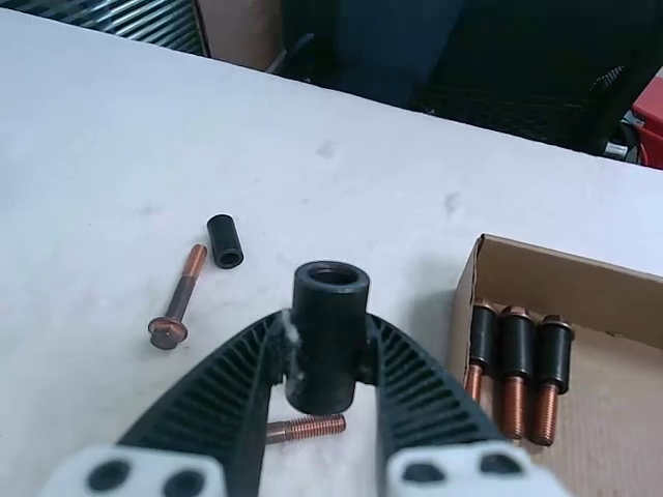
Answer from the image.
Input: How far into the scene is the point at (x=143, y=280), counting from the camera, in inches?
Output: 11.0 in
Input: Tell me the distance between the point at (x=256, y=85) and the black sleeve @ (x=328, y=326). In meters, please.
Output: 0.372 m
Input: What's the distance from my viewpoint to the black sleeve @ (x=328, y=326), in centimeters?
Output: 12.1 cm
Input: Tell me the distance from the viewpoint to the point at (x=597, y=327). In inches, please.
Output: 11.1 in
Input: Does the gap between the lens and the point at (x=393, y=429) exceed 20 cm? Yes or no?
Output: no
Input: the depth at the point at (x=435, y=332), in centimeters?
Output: 27.5 cm
